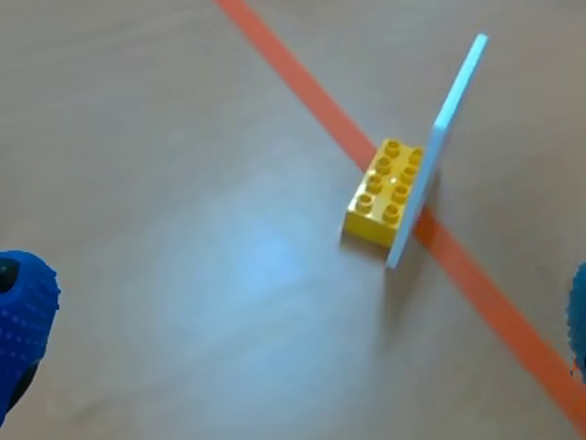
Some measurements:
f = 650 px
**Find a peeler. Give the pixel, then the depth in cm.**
not in this picture

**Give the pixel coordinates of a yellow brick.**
387,190

